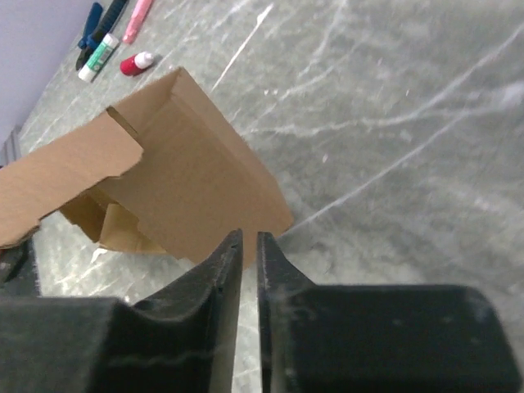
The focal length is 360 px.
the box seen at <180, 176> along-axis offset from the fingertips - 1.3 in.
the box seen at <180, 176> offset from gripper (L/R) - 1.3 in to the left.
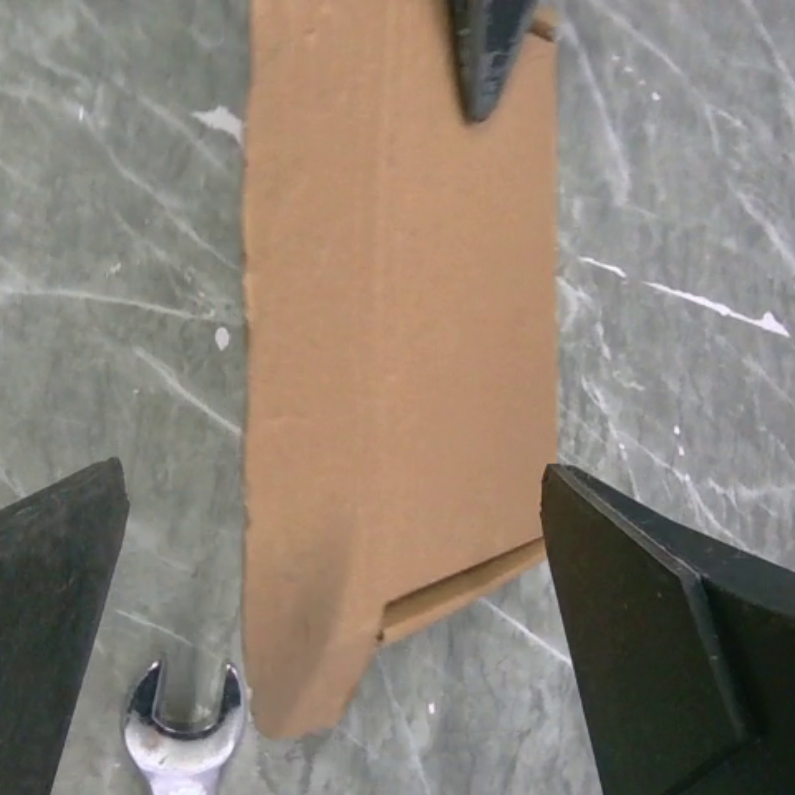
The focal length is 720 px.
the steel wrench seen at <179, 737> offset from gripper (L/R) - 2.3 in to the left.
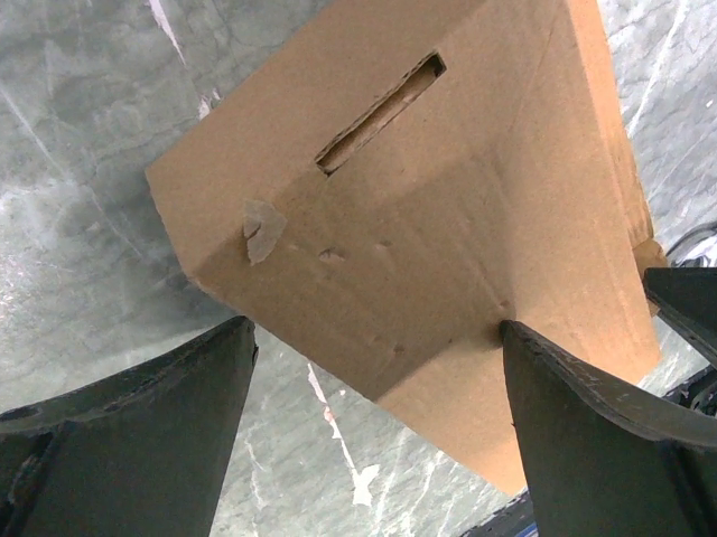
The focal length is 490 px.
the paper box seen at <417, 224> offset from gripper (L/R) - 0.4 in to the right.
